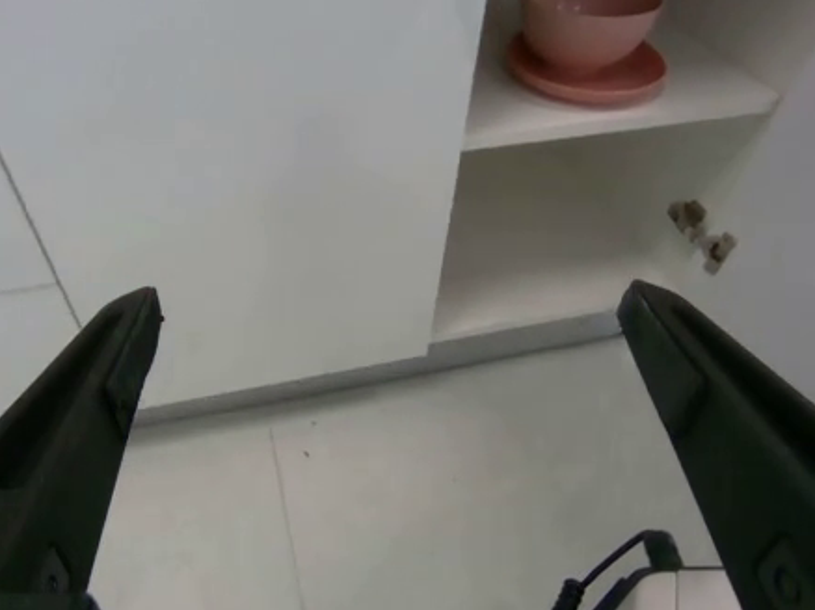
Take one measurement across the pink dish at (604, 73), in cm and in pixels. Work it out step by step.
Actual size ≈ 15.9 cm
Endpoints: (511, 68), (665, 77)
Apparent size = sqrt((665 - 511)^2 + (77 - 68)^2) = 154 px
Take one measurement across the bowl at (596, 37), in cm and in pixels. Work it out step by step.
Actual size ≈ 11.6 cm
Endpoints: (525, 37), (644, 37)
Apparent size = 644 - 525 = 119 px
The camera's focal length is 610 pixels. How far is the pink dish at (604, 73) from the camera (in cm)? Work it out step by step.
Depth = focal length * actual size / apparent size = 610 * 15.9 / 154 = 63.0 cm
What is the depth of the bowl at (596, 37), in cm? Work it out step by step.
Depth = focal length * actual size / apparent size = 610 * 11.6 / 119 = 59.5 cm
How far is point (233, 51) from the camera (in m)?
0.44
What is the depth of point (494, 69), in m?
0.66
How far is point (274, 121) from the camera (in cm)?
48.6
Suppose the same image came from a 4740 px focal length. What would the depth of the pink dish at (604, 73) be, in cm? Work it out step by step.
Depth = focal length * actual size / apparent size = 4740 * 15.9 / 154 = 489.4 cm
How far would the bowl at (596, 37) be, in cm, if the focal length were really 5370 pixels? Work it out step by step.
Depth = focal length * actual size / apparent size = 5370 * 11.6 / 119 = 523.5 cm
